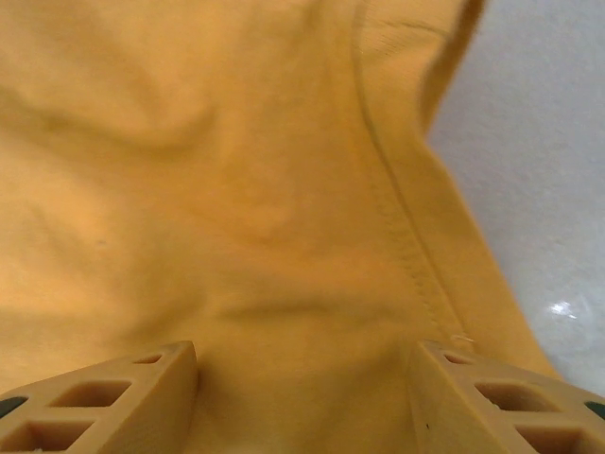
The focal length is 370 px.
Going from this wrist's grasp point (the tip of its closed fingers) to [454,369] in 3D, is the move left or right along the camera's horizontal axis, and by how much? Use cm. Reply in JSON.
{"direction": "right", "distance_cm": 3.1}

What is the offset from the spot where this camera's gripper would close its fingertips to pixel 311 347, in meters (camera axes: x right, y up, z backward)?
(0.002, 0.001, -0.005)

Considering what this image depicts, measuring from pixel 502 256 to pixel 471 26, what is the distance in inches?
2.33

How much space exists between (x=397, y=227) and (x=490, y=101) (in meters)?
0.040

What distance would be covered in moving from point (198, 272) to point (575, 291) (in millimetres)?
99

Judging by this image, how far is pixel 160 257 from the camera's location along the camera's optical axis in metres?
0.102

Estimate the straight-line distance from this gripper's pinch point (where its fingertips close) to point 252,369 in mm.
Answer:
15

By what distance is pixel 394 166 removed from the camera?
0.092 meters

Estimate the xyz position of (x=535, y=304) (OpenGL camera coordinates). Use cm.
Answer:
(6.2, -2.1, -9.7)

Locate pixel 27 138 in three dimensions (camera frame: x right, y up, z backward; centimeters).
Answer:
(-8.3, 2.6, -11.2)

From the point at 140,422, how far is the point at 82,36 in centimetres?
10.9

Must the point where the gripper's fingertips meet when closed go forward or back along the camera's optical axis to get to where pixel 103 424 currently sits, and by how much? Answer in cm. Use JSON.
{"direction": "back", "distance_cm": 3.6}

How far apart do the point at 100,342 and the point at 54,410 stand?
4.6 cm

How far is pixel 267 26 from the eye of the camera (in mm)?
97

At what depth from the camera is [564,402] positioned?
63 mm

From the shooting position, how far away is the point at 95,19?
11.1cm

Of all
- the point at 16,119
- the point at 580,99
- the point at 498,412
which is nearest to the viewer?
the point at 498,412

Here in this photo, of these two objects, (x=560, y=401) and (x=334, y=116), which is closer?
(x=560, y=401)

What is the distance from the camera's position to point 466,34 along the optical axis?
0.305 ft

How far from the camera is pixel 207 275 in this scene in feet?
0.332

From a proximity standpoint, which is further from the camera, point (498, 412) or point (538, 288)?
point (538, 288)

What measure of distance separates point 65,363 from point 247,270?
6.0cm

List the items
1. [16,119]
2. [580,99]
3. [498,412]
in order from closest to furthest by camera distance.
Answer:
[498,412] → [580,99] → [16,119]

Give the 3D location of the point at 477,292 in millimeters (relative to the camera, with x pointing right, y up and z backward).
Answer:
(45, -17, -94)

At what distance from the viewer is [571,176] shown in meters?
0.092

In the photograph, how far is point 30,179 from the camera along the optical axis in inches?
4.33
